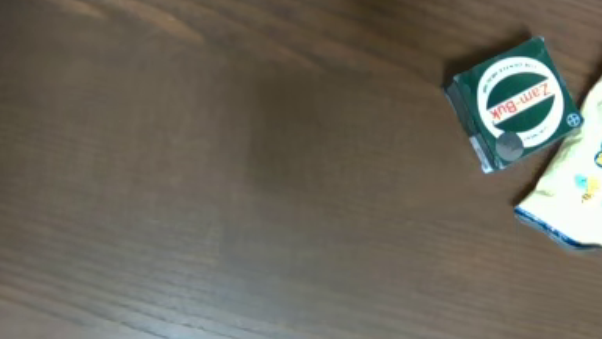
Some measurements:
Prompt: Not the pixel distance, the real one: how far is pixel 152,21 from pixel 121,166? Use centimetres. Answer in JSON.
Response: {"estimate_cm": 9.1}

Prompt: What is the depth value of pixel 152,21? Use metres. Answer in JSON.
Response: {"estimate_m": 0.320}

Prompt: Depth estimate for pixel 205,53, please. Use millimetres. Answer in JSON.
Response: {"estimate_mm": 320}

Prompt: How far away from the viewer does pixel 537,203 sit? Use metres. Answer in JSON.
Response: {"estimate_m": 0.307}

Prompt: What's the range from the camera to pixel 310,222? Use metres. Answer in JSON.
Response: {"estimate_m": 0.310}

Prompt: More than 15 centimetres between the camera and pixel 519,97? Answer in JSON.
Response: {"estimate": true}

